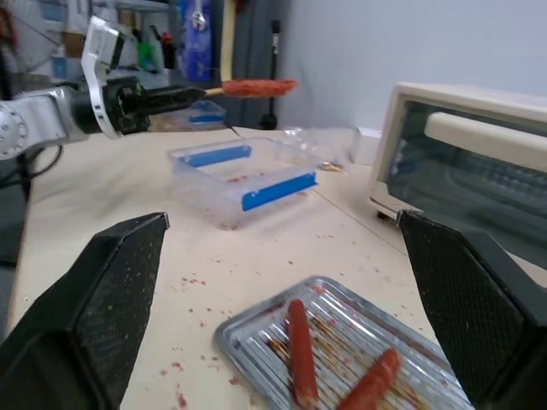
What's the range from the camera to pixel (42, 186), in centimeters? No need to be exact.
48 cm from the camera.
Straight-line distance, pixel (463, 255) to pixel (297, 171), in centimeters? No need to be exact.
Approximately 40 cm.
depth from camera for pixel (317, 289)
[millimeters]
Its depth is about 335 mm.
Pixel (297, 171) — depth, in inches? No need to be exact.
The depth is 19 in.
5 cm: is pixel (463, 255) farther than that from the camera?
yes
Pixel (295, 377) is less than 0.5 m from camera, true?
yes
